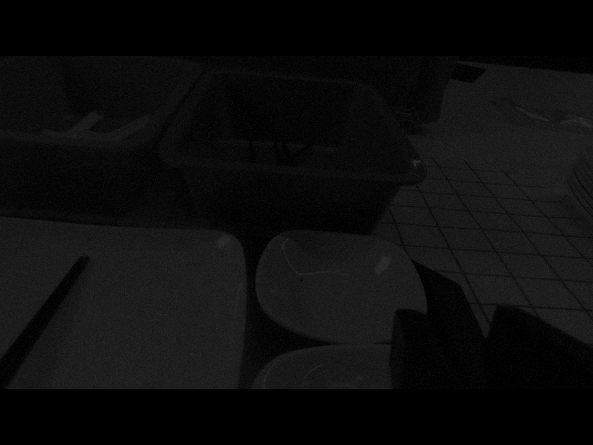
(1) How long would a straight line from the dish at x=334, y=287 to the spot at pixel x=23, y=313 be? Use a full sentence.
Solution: The segment joining the dish at x=334, y=287 and the spot at pixel x=23, y=313 has a length of 0.238 m.
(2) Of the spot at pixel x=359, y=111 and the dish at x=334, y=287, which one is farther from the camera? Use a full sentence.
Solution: Comparing the spot at pixel x=359, y=111 and the dish at x=334, y=287, the more distant object is the spot at pixel x=359, y=111.
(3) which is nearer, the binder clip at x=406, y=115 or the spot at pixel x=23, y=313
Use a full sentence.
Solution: Of the binder clip at x=406, y=115 and the spot at pixel x=23, y=313, the one in front from the camera's view is the spot at pixel x=23, y=313.
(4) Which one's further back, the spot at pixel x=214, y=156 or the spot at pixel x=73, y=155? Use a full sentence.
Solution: Seen from the camera, of the spot at pixel x=214, y=156 and the spot at pixel x=73, y=155 the further one is the spot at pixel x=214, y=156.
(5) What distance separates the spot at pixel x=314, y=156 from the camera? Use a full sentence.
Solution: The spot at pixel x=314, y=156 appears at a camera distance of 0.599 m.
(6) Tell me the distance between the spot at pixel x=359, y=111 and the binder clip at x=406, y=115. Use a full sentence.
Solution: Measured in 3D, the distance from the spot at pixel x=359, y=111 to the binder clip at x=406, y=115 is 0.121 m.
